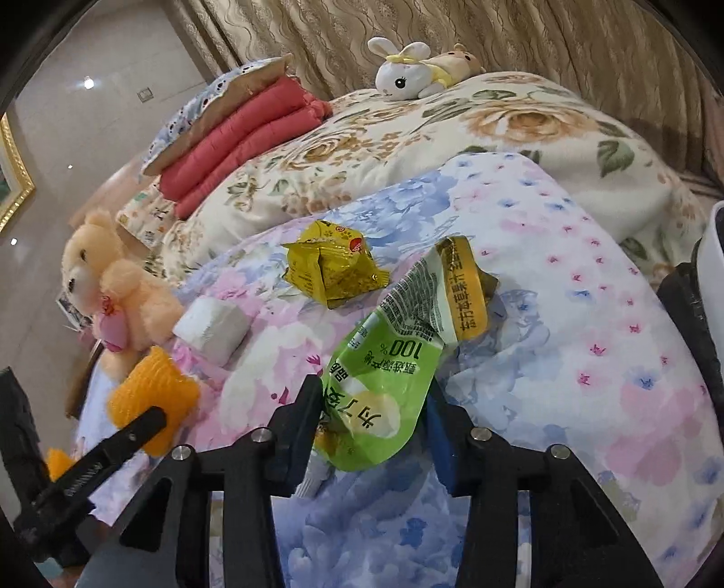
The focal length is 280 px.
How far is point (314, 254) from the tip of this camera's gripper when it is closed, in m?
0.076

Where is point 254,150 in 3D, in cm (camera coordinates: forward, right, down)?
(62.4, -31.1, -43.7)

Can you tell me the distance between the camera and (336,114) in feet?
2.736

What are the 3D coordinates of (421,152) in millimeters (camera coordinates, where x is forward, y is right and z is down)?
(309, 68, -201)

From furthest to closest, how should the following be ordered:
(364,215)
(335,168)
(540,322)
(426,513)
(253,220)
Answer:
(253,220) > (335,168) > (364,215) > (540,322) > (426,513)

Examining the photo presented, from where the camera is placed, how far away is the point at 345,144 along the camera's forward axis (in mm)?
403

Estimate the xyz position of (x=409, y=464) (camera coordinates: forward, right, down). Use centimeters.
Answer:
(10.2, 1.7, 6.4)

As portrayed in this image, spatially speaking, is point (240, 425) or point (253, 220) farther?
point (253, 220)

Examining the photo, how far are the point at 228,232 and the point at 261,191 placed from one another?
12.0 centimetres

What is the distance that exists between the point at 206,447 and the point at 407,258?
193 mm

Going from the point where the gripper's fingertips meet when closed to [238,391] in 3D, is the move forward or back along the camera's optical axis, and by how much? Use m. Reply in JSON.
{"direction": "forward", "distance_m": 0.045}

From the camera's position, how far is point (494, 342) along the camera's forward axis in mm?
122

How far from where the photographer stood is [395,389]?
10.7cm

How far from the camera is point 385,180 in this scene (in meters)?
0.332

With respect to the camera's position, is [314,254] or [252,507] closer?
[252,507]

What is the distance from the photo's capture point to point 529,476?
0.195 feet

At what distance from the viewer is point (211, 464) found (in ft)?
0.211

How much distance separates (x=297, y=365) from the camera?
0.549 feet

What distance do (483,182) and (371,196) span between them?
0.116m

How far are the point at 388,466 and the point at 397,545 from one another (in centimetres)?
3.6

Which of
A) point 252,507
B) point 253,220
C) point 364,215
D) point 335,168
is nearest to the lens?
point 252,507

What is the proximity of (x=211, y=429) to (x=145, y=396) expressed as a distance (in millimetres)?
60

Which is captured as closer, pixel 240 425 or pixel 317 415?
pixel 317 415

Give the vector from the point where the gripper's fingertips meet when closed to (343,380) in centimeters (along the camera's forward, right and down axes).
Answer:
(-1.7, -1.1, -0.8)

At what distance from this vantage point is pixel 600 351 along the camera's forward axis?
0.304 ft

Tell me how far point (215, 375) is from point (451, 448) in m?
0.195

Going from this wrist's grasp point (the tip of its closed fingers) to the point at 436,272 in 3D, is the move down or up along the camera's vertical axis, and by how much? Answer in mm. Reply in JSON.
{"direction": "up", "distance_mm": 53}
